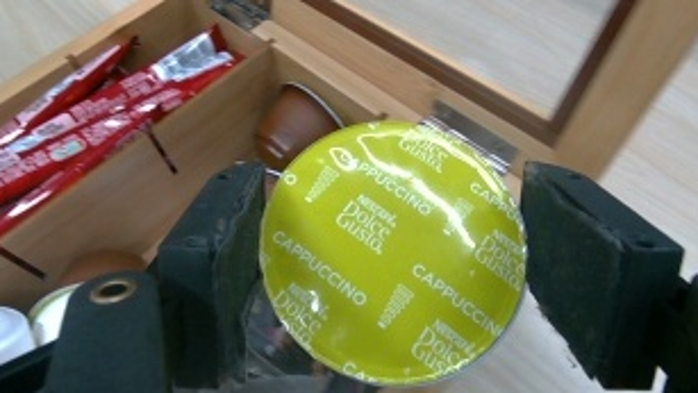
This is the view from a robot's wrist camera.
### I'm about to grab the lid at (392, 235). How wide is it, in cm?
Approx. 4.6 centimetres

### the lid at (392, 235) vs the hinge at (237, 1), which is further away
The hinge

